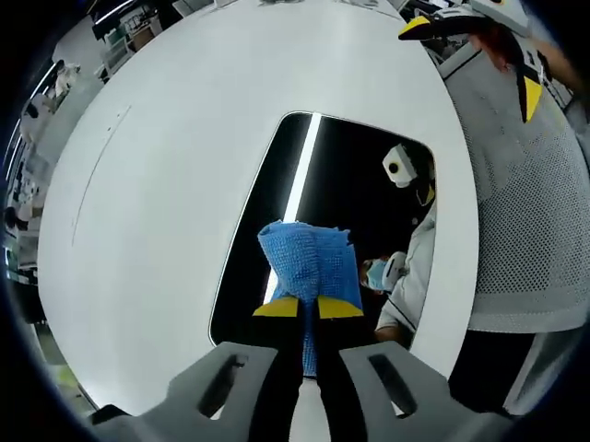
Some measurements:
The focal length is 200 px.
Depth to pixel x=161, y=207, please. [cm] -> 16.3 cm.
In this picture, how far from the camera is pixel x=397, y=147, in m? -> It's about 0.168 m away.
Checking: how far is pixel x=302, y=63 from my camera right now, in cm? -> It's 21.8 cm away.
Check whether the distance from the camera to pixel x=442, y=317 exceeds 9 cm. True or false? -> true
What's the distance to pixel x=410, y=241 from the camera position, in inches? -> Depth: 5.7 in.
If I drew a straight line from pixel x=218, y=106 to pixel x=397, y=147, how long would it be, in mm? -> I get 211 mm.
